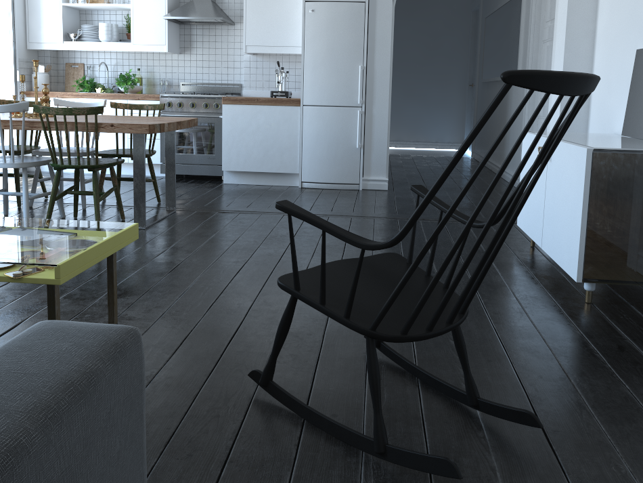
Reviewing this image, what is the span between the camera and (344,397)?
1939mm

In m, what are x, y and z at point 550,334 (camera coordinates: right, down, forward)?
(0.92, 0.37, 2.46)

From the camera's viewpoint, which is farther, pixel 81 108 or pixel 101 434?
pixel 81 108

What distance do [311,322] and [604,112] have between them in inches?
103

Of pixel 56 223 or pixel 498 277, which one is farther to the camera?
pixel 56 223

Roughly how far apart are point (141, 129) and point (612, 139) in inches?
107

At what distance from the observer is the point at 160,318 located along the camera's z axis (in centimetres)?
254

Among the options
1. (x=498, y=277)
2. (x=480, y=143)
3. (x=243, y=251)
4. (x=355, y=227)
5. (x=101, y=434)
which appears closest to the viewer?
(x=101, y=434)

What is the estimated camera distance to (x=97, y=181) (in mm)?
3908

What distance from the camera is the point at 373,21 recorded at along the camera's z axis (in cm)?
552

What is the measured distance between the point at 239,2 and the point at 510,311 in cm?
498

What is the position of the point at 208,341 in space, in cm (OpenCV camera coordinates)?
(-43, 37, 232)

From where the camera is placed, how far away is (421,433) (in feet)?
5.77

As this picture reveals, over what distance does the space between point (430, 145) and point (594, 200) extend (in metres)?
3.91

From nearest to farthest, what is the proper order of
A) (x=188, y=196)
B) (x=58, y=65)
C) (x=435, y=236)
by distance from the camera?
(x=435, y=236) < (x=188, y=196) < (x=58, y=65)

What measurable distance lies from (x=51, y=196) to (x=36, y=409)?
3.36m

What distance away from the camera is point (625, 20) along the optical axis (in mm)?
3493

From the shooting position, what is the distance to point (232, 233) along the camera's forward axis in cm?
401

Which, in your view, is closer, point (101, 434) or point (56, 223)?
point (101, 434)

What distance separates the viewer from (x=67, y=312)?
2.57 m

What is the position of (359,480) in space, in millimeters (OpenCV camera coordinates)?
(95, 583, 1555)

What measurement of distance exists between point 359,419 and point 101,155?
11.2 feet

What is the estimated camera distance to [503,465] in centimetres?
163
